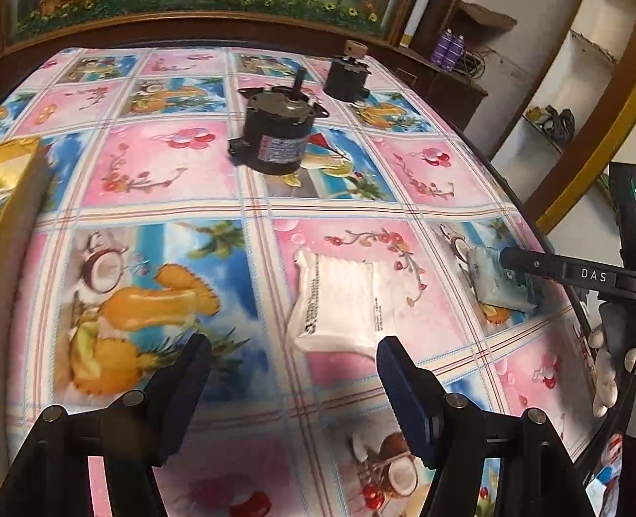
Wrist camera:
Depth reading at the pouch @ (x=338, y=305)?
Options: 190 millimetres | 389 millimetres | 797 millimetres
=> 190 millimetres
Could you check if the point at (x=272, y=368) is closer to the camera than 300 millimetres?
Options: Yes | No
=> Yes
For this image, determine the depth of the point at (x=169, y=138).
Options: 151 millimetres | 247 millimetres
=> 247 millimetres
Next: the point at (x=254, y=168) or the point at (x=137, y=417), which is closer to the camera?
Options: the point at (x=137, y=417) | the point at (x=254, y=168)
=> the point at (x=137, y=417)
What's the depth of the point at (x=308, y=284) in this frame?
Options: 193 millimetres | 120 millimetres
=> 193 millimetres
How far do you reckon the pouch @ (x=338, y=305) is from the point at (x=169, y=138)?
Options: 67 millimetres | 400 millimetres | 221 millimetres | 122 millimetres
=> 221 millimetres
At what distance from the camera does the point at (x=47, y=198) appear?
Options: 167 millimetres | 80 millimetres
=> 167 millimetres
is the point at (x=343, y=499) further away than 50 millimetres from cam
Options: Yes | No
=> Yes
